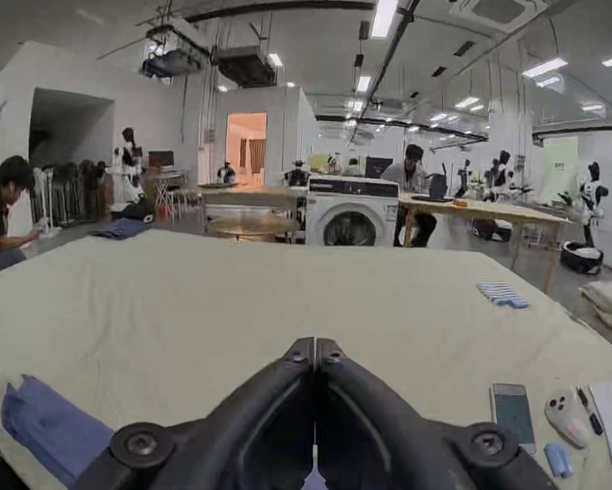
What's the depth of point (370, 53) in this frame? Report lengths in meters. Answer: About 6.624 meters
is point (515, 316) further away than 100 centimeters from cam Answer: No
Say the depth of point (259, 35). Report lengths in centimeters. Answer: About 579.5 centimeters
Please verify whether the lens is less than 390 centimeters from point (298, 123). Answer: No
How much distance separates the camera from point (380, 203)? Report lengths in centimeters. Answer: About 152.7 centimeters
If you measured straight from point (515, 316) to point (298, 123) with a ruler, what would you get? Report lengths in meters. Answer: About 6.495 meters
